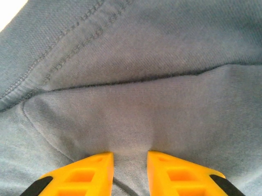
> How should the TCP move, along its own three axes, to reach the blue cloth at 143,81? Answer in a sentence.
It needs 0.6cm right, 4.7cm up and 0.1cm forward.
